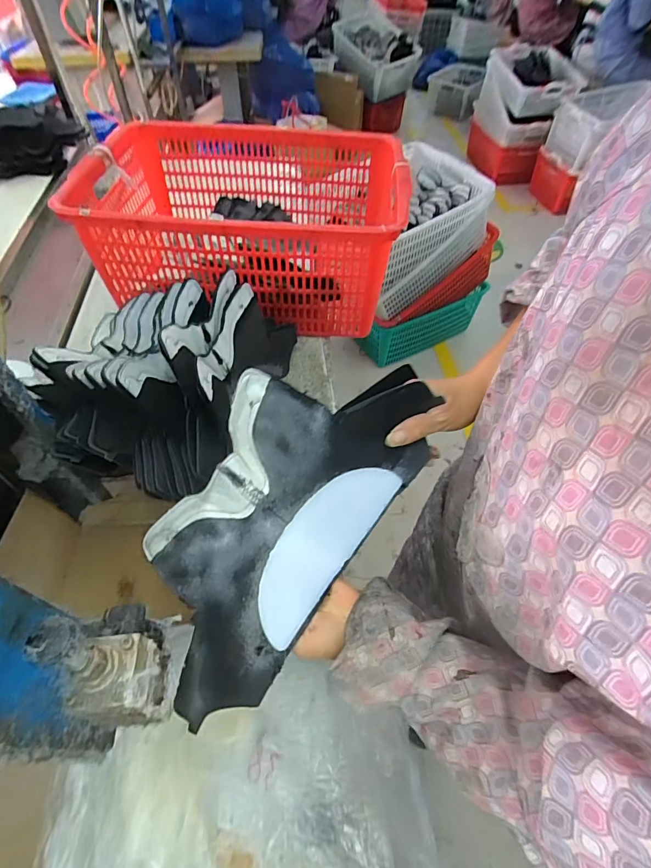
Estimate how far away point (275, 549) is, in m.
0.40
